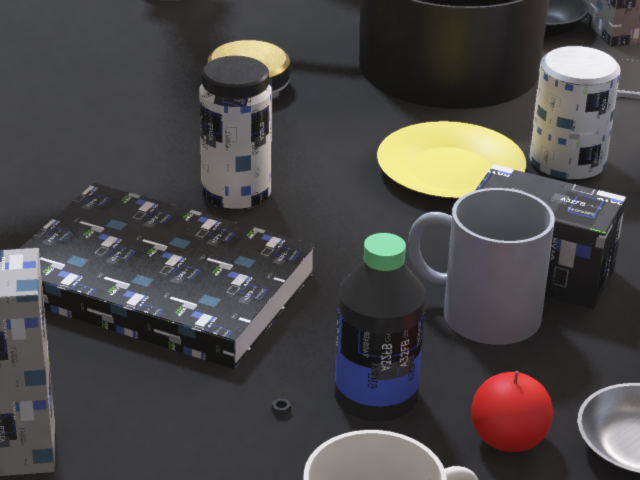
| depth offset the surface at x=481, y=146 relative to the nut at x=280, y=410 (meters) | 0.3 |
| estimated 3D distance, the surface at x=296, y=175 to the can at x=574, y=113 (meters) | 0.3 |
| the book at x=168, y=273 depth from viewpoint (meters) | 1.3 |
| the plate at x=446, y=157 range from camera (meters) | 1.5 |
| measured distance the surface at x=59, y=312 to the plate at x=446, y=157 (meters) | 0.4 |
| more distant of the surface at x=59, y=312 / the surface at x=296, y=175 | surface at x=296, y=175 |
| the can at x=574, y=113 camera depth (meters) | 1.4 |
